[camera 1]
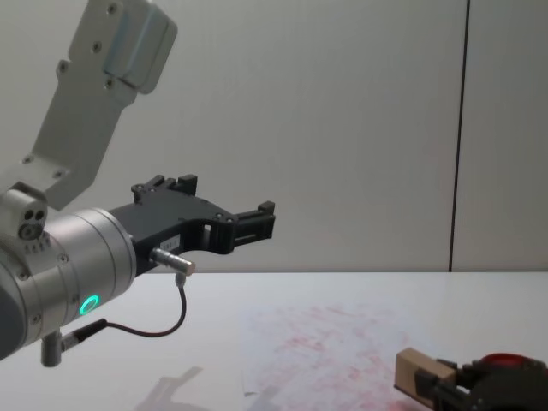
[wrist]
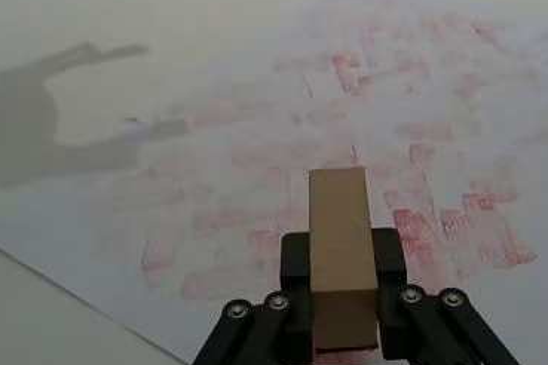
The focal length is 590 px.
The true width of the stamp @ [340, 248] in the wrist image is 0.7 in.
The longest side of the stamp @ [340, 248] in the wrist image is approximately 2.0 in.
